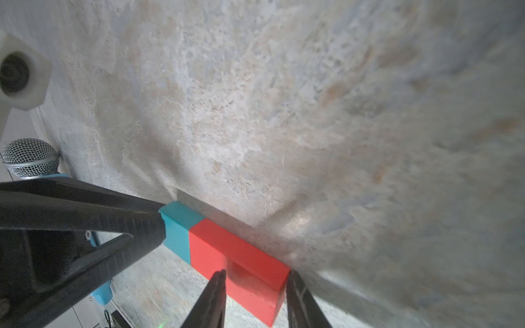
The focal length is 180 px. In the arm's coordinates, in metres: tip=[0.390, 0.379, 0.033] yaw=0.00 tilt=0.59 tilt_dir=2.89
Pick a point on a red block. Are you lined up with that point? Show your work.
Red block: pixel (236, 246)
Where the gripper would land: (256, 277)
Offset right in the picture ≈ -0.016 m
Offset up in the picture ≈ 0.007 m
Picture right, in the arm's axes = (cos(yaw), sin(yaw)) = (cos(0.00), sin(0.00)) = (1.000, 0.000)
Picture up, in the arm's axes = (-sin(yaw), cos(yaw)) = (0.000, 1.000)
Move = offset right × picture right + offset up × picture up = -0.016 × (1.000, 0.000) + 0.007 × (0.000, 1.000) = (-0.016, 0.007) m
Target = tip + move = (0.390, 0.379) + (-0.016, 0.007) = (0.374, 0.386) m
Length of the move = √((-0.016)² + 0.007²) = 0.017 m
Lined up (within 0.02 m)? 0.017 < 0.02, so yes
